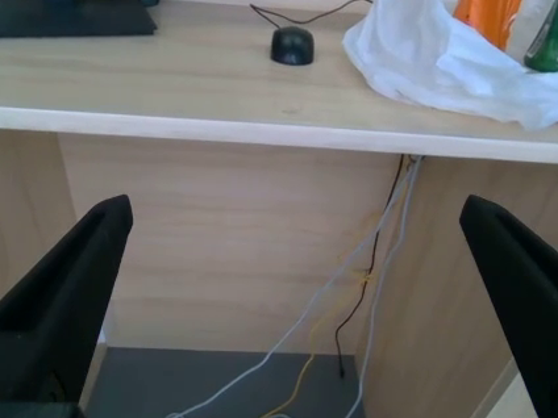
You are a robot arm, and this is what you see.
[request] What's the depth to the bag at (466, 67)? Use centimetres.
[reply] around 33.8 centimetres
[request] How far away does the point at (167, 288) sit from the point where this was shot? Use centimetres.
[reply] around 112.0 centimetres
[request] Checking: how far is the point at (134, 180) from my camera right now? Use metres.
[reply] around 0.926 metres
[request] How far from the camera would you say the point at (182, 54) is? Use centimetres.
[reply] around 49.6 centimetres
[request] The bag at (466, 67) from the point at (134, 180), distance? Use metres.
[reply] around 0.745 metres
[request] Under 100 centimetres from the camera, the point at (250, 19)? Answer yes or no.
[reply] yes
